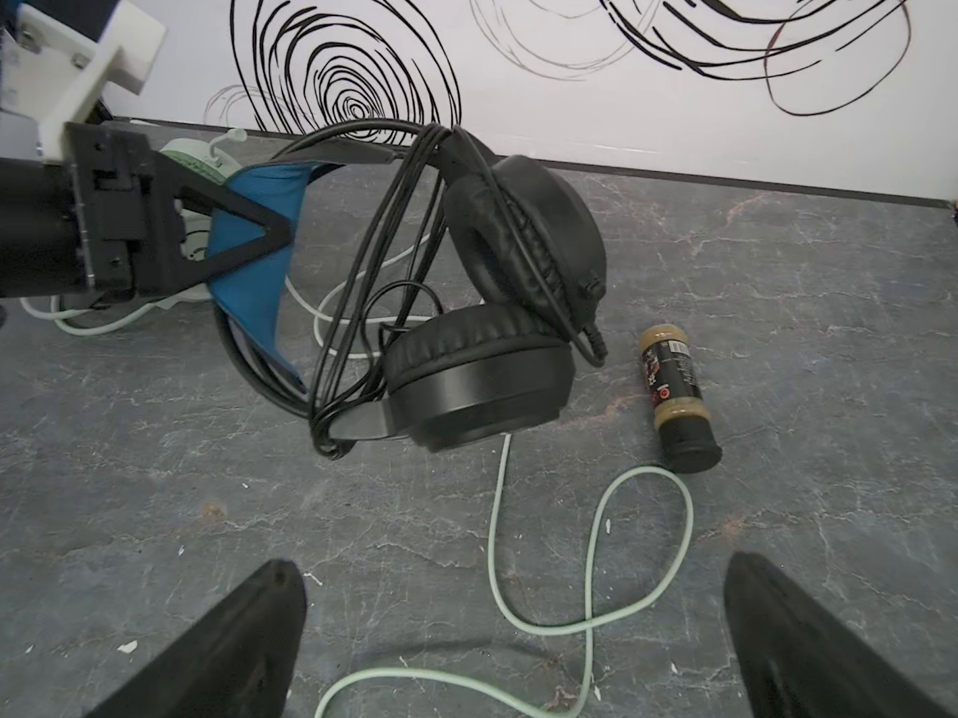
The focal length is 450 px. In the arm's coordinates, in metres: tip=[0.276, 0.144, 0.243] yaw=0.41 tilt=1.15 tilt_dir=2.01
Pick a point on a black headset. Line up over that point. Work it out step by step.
Black headset: pixel (482, 381)
Going straight down, the gripper lands at: (529, 667)
Error right in the picture ≈ -0.015 m
Error up in the picture ≈ 0.084 m
Picture right, in the arm's axes = (cos(yaw), sin(yaw)) = (cos(0.41), sin(0.41)) = (0.917, 0.399)
Picture up, in the arm's axes = (-sin(yaw), cos(yaw)) = (-0.399, 0.917)
Move = error right × picture right + error up × picture up = -0.015 × (0.917, 0.399) + 0.084 × (-0.399, 0.917) = (-0.047, 0.071) m
New position = tip + move = (0.276, 0.144) + (-0.047, 0.071) = (0.229, 0.215) m
Distance to move = √((-0.047)² + 0.071²) = 0.085 m
Lined up before moving (within 0.02 m)? 0.085 ≥ 0.02, so no
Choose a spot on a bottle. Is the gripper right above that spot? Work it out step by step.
Bottle: pixel (677, 401)
Going straight down, the gripper lands at: (529, 667)
Error right in the picture ≈ 0.114 m
Error up in the picture ≈ 0.145 m
Picture right, in the arm's axes = (cos(yaw), sin(yaw)) = (cos(0.41), sin(0.41)) = (0.917, 0.399)
Picture up, in the arm's axes = (-sin(yaw), cos(yaw)) = (-0.399, 0.917)
Move = error right × picture right + error up × picture up = 0.114 × (0.917, 0.399) + 0.145 × (-0.399, 0.917) = (0.047, 0.178) m
New position = tip + move = (0.276, 0.144) + (0.047, 0.178) = (0.323, 0.322) m
Distance to move = √(0.047² + 0.178²) = 0.184 m
Lined up (within 0.02 m)? 0.184 ≥ 0.02, so no
